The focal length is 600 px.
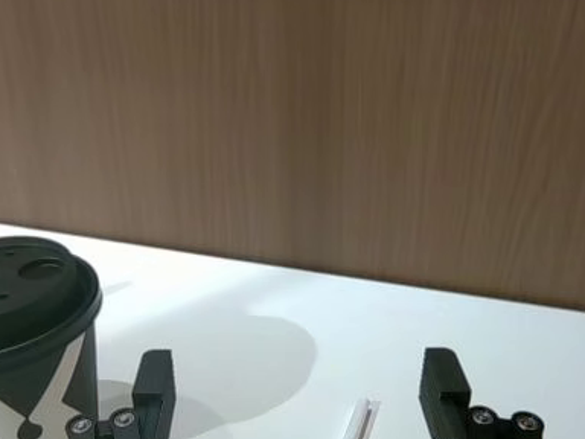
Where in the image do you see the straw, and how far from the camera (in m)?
[357,433], 0.314 m

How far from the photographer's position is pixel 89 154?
480 mm

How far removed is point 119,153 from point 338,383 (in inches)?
9.96

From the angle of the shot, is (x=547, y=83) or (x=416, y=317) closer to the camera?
(x=547, y=83)

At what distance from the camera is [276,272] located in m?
0.465

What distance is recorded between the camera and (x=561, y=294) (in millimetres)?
420

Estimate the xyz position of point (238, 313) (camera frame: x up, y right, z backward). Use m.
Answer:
(-0.065, -0.038, -0.414)

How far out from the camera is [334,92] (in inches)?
15.90

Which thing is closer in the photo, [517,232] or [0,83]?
[517,232]

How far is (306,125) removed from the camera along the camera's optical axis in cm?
41.9

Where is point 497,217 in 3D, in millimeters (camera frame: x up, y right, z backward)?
(1, 137, -409)

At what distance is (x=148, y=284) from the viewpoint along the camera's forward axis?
0.449 metres

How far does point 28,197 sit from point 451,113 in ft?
1.190

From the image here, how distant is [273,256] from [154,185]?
11.1 cm

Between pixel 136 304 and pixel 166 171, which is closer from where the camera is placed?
pixel 136 304

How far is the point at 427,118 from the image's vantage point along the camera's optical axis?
1.291 feet

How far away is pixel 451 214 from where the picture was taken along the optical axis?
41.8cm

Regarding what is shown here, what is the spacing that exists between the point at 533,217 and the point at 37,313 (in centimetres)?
31.3
